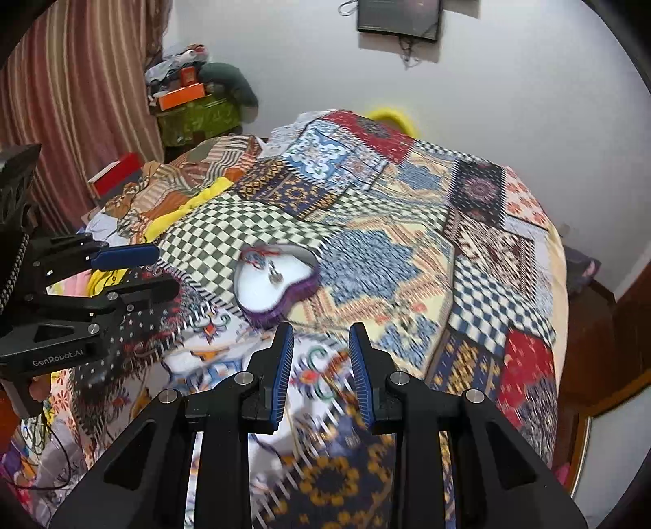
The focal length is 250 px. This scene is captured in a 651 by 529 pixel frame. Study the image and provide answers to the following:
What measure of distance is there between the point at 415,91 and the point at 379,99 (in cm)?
20.7

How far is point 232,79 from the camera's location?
1.146 meters

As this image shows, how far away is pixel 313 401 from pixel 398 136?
74.4cm

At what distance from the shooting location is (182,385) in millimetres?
189

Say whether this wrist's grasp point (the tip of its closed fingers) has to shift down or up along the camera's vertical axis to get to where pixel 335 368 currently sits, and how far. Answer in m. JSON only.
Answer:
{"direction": "down", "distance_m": 0.047}

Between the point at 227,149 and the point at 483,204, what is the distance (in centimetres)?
97.4

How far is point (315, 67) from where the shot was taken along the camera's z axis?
107.8 centimetres

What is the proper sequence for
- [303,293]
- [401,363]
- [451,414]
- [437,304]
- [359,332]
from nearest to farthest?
[451,414]
[359,332]
[401,363]
[437,304]
[303,293]

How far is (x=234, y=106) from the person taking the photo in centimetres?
137.8

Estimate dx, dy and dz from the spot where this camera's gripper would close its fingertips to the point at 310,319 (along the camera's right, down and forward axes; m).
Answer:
(-0.009, 0.017, 0.134)

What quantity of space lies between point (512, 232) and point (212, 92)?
5.365 feet

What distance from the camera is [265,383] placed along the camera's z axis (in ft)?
0.251

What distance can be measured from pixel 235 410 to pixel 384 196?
496 millimetres

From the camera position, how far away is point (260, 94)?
133.8 centimetres

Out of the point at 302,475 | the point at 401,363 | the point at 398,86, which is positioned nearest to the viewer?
the point at 302,475

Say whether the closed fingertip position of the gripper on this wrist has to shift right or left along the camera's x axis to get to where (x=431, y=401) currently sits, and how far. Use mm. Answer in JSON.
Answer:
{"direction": "right", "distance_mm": 35}

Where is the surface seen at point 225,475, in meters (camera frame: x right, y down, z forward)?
(-0.021, 0.047, 0.040)

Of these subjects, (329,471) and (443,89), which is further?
(443,89)

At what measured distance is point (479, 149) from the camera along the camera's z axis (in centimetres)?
99.7

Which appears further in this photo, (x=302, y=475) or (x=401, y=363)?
(x=401, y=363)

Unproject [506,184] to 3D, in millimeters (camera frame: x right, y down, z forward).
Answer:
(490, -218, 488)

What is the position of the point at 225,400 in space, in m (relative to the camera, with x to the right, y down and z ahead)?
(-0.028, 0.039, 0.065)

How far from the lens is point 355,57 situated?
95.4 centimetres

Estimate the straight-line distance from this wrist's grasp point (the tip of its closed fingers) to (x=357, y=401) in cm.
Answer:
9.4

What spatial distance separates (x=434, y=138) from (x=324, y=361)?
1327 mm

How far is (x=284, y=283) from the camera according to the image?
0.894ft

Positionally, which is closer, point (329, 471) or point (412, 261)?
point (329, 471)
